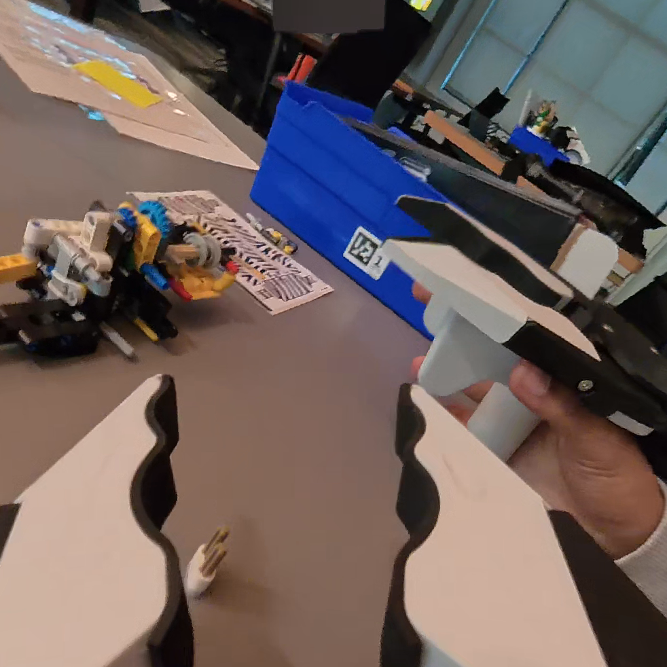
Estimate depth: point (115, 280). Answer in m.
Around 0.259m.
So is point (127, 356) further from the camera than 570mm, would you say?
no
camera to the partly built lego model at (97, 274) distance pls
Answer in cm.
Close to 24.2cm.
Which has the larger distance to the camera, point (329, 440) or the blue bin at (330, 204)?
My answer is the blue bin at (330, 204).
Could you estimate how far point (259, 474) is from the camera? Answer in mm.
Somewhere near 248mm.
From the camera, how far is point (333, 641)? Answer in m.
The depth is 0.193m.
